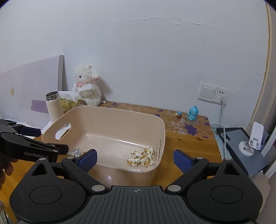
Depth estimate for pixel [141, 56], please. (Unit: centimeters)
57.7 cm.
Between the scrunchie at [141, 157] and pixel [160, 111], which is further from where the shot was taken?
Pixel [160, 111].
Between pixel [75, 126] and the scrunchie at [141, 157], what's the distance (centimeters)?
24.4 cm.
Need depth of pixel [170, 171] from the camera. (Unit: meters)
0.329 m.
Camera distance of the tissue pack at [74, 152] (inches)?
12.5 in.
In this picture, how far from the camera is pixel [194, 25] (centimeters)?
44.6 cm.
